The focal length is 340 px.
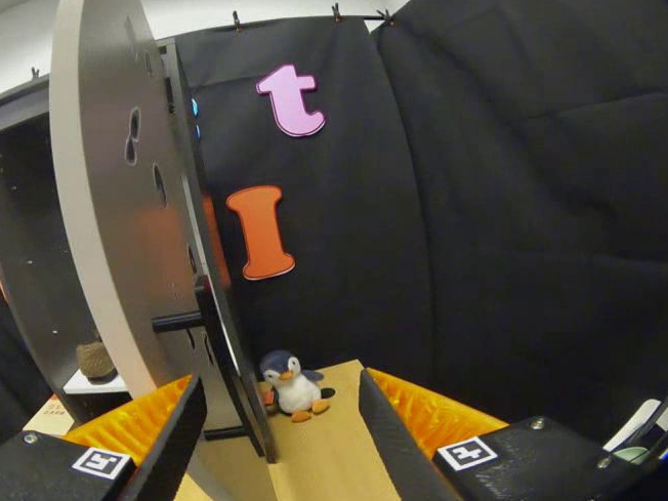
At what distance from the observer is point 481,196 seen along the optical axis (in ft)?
2.941

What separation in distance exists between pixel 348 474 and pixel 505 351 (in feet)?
2.103

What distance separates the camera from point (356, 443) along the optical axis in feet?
2.019

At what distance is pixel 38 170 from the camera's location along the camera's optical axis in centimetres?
47.9

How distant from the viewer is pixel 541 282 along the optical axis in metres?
0.782

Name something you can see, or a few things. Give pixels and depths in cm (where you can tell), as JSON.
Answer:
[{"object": "black handle", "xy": [214, 338]}, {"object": "toy penguin", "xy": [294, 386], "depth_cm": 75.4}, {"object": "shoe cabinet", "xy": [21, 265], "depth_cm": 38.9}, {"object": "brownish shoe", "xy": [95, 360], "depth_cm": 42.2}]

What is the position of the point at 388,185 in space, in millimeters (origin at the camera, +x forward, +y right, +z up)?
(1016, 174, 226)

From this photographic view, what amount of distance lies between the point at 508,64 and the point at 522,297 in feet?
2.360

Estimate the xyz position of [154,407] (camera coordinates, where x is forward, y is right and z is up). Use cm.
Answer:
(10.5, -6.7, -7.3)

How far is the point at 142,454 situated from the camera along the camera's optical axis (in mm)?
73

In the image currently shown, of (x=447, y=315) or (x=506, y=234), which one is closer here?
(x=506, y=234)

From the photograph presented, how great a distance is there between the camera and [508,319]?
0.890 metres

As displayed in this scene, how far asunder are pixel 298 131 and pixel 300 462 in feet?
3.264

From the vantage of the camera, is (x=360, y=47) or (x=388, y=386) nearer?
(x=388, y=386)

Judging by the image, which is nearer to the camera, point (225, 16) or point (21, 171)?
point (21, 171)

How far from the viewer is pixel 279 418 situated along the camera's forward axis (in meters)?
0.720

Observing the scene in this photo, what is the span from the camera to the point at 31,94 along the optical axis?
32.0 centimetres

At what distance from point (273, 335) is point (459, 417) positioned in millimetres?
997
